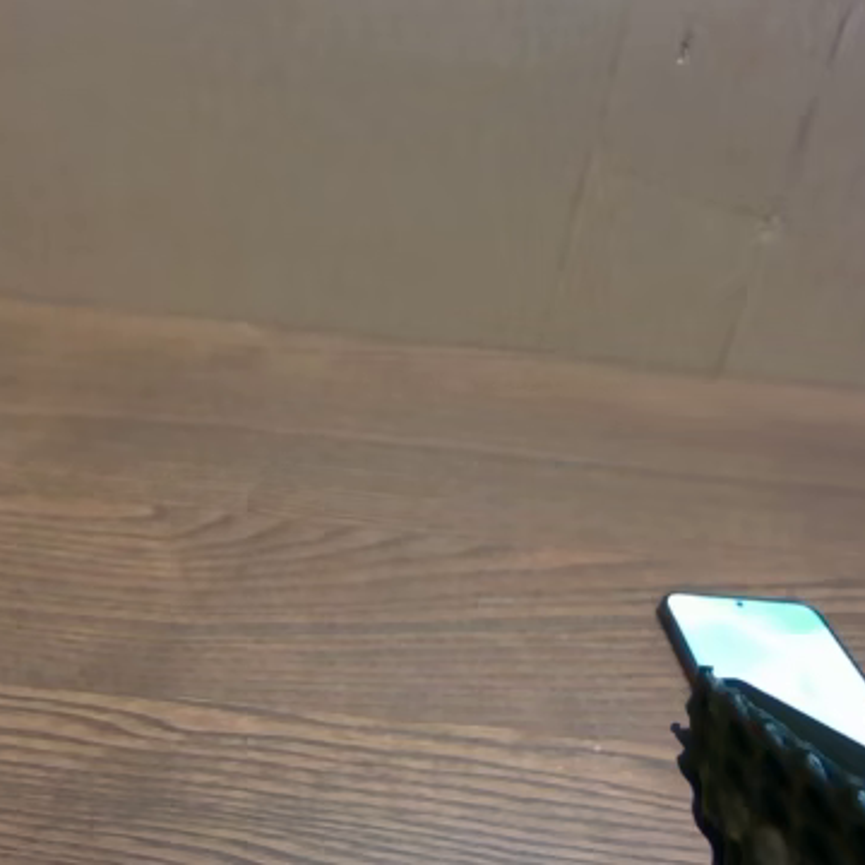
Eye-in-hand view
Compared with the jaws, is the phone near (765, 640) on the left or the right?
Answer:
right
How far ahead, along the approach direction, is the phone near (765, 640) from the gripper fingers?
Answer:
0.201 metres
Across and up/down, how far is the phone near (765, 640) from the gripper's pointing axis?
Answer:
right 0.197 metres; down 0.164 metres
